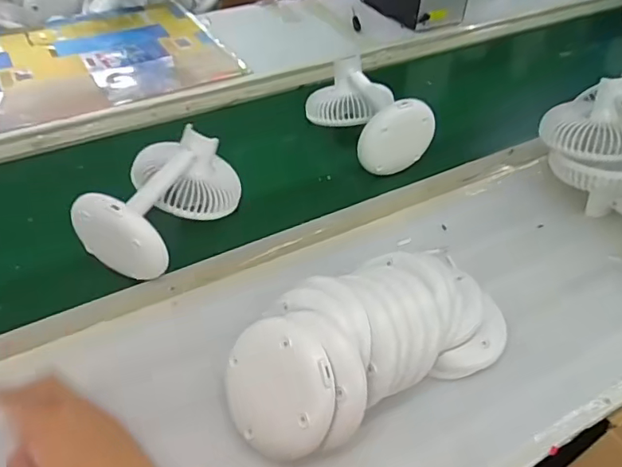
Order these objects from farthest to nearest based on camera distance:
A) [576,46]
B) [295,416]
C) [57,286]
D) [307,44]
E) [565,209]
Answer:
[576,46], [307,44], [565,209], [57,286], [295,416]

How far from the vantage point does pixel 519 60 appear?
58.07 inches

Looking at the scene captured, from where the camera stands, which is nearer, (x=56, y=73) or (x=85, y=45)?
(x=56, y=73)

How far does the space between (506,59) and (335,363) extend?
4.449ft

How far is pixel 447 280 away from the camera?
0.484m

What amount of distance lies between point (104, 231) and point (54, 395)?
0.183 m

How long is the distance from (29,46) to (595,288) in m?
0.970

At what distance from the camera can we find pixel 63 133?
0.755m

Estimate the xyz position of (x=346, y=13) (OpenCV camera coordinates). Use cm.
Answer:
(7.3, -45.7, 109.0)

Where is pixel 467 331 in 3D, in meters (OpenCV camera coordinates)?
(0.144, 0.090, 0.485)

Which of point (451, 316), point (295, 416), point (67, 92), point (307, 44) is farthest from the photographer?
point (307, 44)

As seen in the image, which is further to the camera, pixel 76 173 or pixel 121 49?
pixel 121 49

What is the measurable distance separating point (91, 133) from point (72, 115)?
5.4 centimetres

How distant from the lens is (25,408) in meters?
0.371

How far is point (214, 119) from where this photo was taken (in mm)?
805

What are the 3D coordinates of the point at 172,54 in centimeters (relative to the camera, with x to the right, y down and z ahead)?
(-24.5, -31.6, 92.9)

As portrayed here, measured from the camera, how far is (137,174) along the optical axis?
0.625 metres

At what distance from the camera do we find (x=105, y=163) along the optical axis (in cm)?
74.0

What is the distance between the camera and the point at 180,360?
494 mm

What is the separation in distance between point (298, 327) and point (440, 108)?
96.4 cm

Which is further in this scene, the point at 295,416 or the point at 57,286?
the point at 57,286

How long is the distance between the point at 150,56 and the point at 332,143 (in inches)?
15.26

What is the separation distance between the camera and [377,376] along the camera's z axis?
1.387 ft
